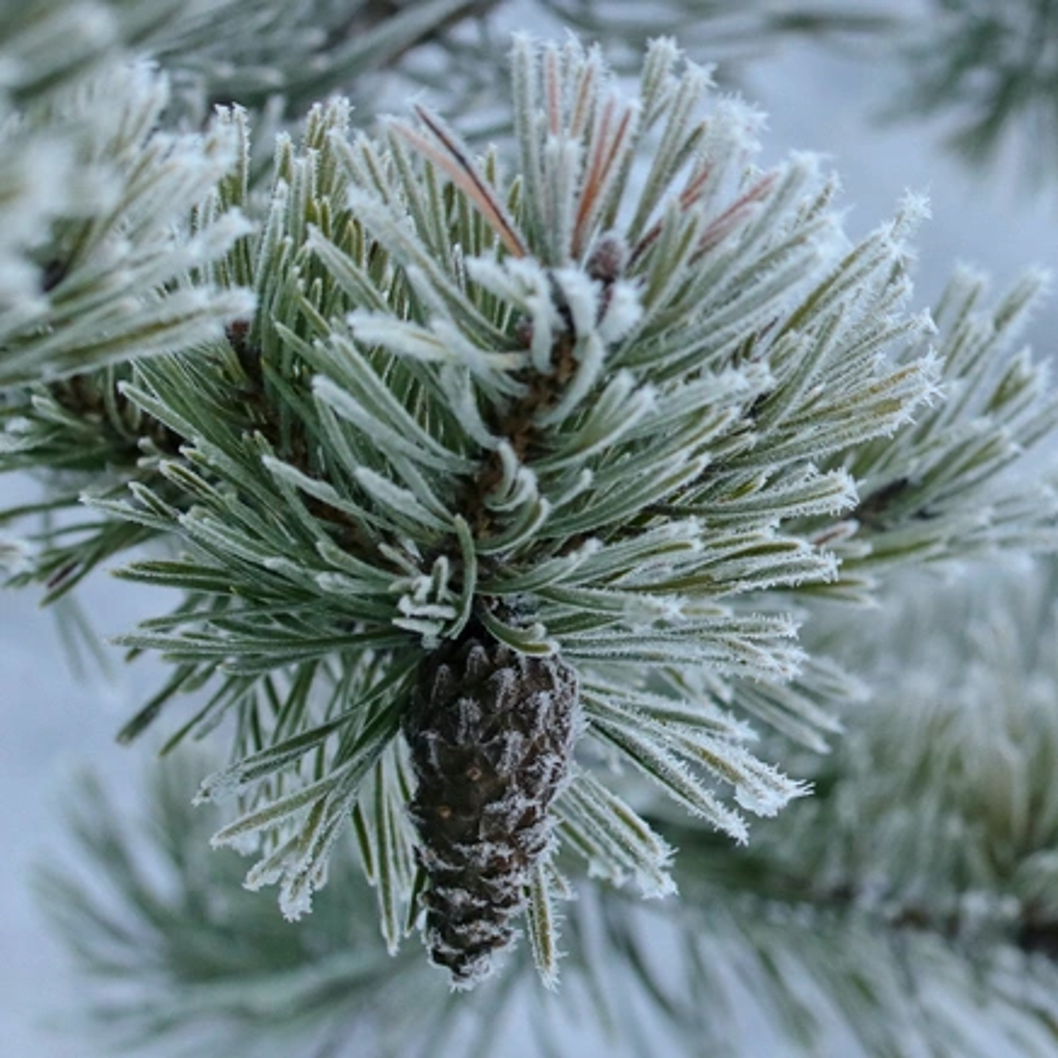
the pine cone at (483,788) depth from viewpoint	0.325 meters.
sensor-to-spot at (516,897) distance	0.329 meters.
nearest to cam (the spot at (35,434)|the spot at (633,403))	The spot at (633,403).
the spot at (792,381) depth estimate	0.323 meters.
